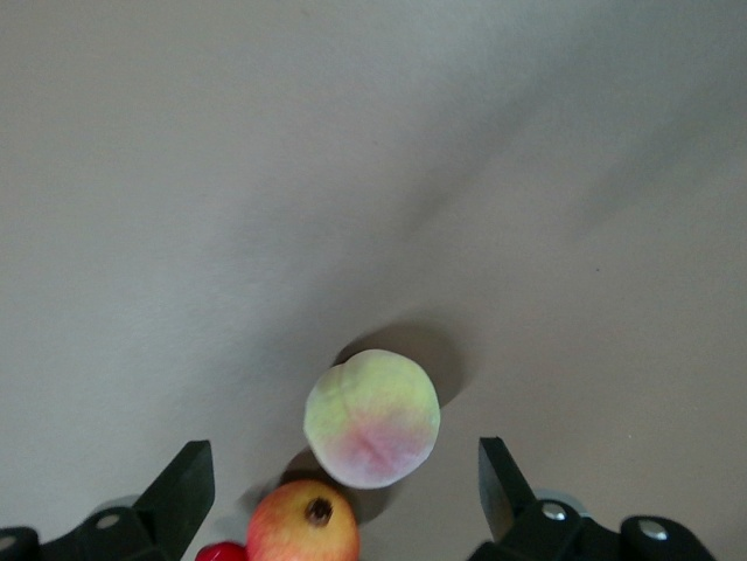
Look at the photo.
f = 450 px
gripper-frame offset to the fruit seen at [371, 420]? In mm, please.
9 right, 20 down and 70 forward
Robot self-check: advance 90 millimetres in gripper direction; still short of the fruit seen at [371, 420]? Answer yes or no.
No.
